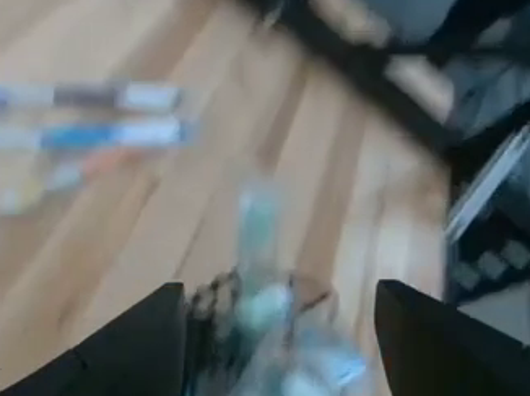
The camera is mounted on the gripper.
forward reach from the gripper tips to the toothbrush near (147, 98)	34.5 centimeters
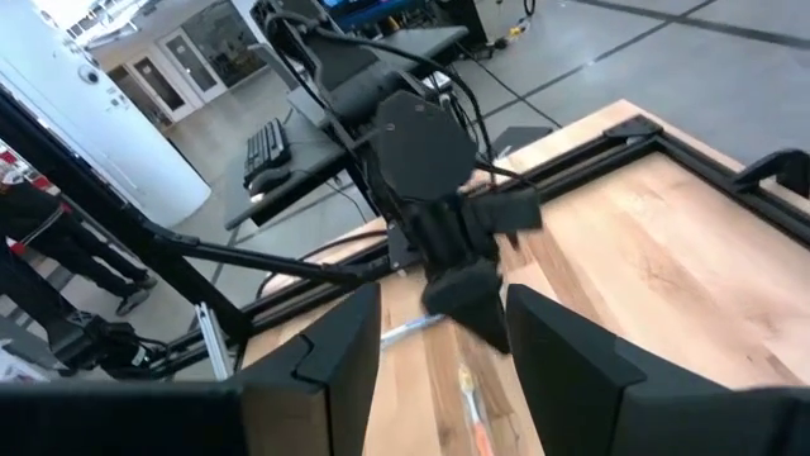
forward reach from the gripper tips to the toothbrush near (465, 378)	27.8 centimeters
